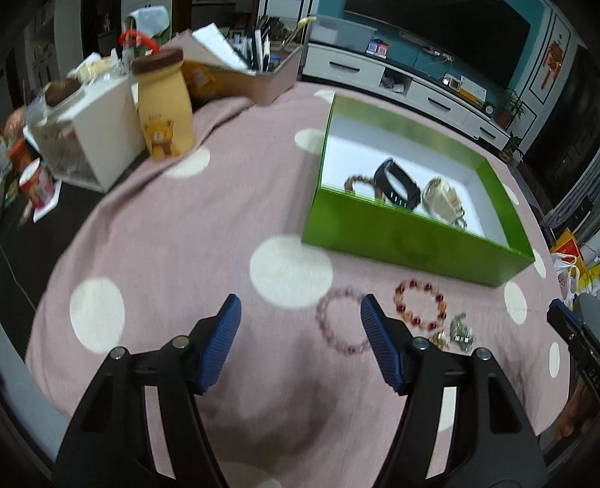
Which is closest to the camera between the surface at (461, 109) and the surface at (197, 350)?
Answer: the surface at (197, 350)
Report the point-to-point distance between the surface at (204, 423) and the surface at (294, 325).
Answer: approximately 10.8 centimetres
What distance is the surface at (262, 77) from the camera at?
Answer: approximately 31.2 centimetres
